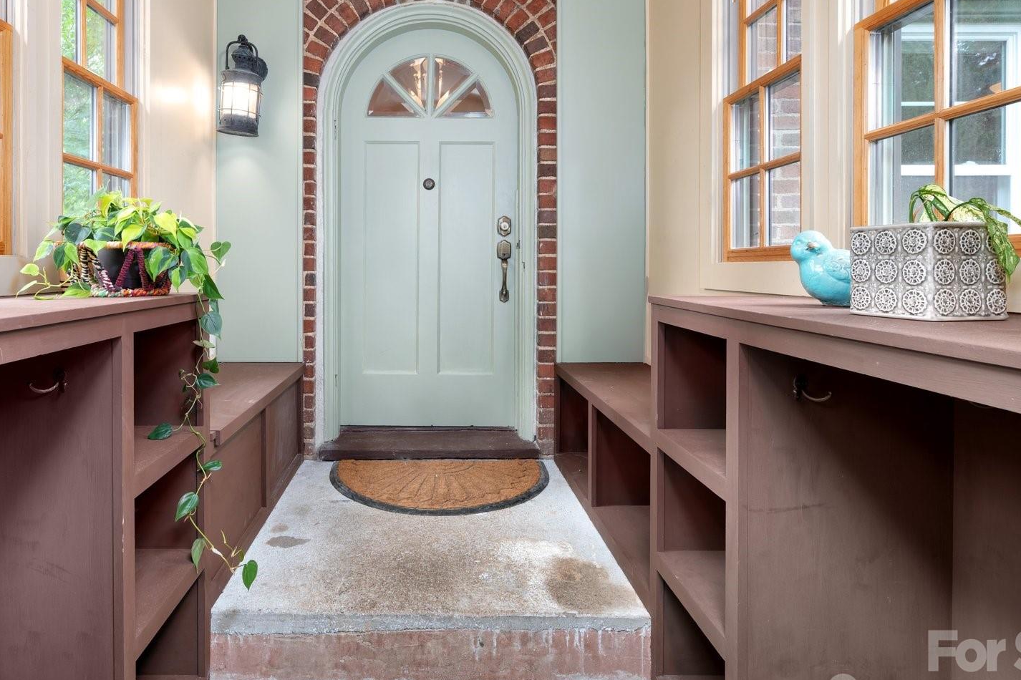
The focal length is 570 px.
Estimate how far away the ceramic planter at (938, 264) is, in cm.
98.3
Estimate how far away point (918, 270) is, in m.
0.91
